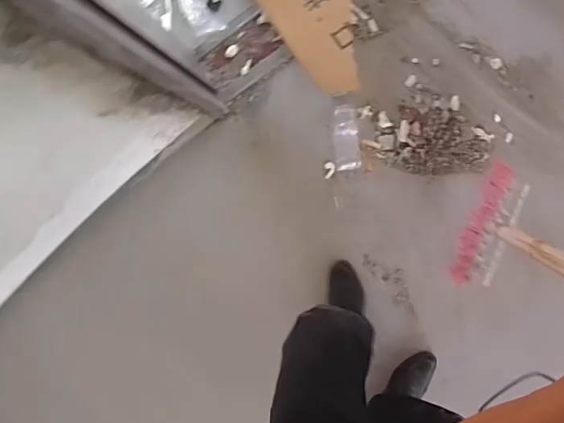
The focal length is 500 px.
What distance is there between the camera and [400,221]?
1228mm

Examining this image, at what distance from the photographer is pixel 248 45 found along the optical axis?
130.0 cm

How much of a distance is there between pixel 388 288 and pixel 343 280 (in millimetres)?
126

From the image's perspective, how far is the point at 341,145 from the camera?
1244 millimetres

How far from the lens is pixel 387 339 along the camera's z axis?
1272mm

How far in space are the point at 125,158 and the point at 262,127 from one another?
371 mm

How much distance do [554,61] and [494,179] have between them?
415mm

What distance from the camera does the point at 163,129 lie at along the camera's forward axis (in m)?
1.14

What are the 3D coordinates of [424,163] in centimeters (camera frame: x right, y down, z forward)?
(35.9, -12.2, 122.4)

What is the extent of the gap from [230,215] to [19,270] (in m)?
0.60

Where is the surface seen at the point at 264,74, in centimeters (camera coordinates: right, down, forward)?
(-5.3, -35.9, 128.4)

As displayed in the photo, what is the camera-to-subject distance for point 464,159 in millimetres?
1212

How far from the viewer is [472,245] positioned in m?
1.08

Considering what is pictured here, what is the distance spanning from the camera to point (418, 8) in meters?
1.22

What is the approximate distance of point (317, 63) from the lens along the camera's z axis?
1246 millimetres

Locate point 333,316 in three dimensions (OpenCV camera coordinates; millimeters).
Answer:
(76, 162, 753)
